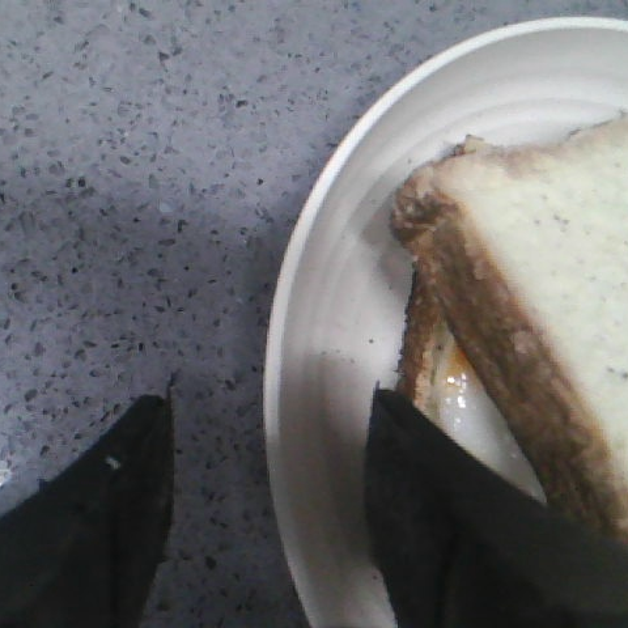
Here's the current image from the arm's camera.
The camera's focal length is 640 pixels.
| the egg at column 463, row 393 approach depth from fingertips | 28 mm. |
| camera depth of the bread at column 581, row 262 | 131 mm. |
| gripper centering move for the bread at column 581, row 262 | Right: 64 mm, then up: 30 mm. |
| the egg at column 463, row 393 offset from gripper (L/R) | Right: 44 mm. |
